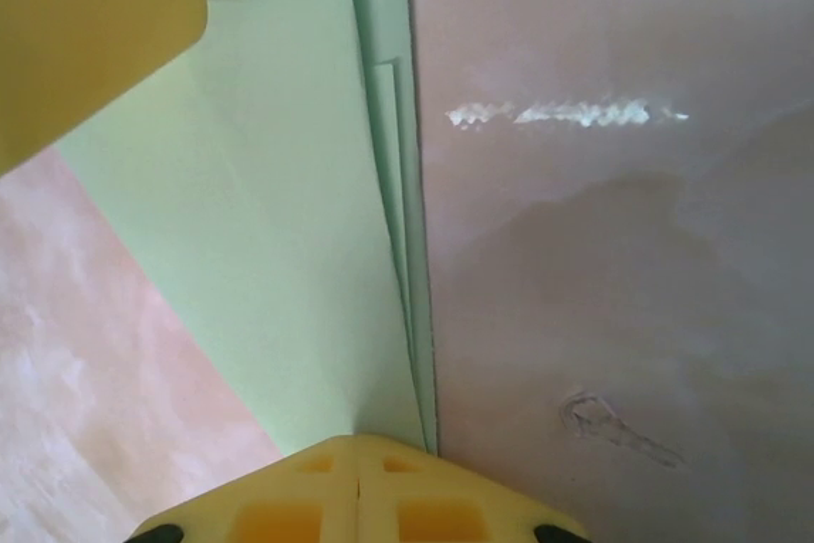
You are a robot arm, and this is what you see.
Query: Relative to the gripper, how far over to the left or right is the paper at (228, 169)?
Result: Left 2.3 cm.
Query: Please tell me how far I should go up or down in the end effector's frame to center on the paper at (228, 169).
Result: Up 4.4 cm.
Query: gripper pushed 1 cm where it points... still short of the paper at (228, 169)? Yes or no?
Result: Yes.
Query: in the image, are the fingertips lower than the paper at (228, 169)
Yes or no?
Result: Yes.
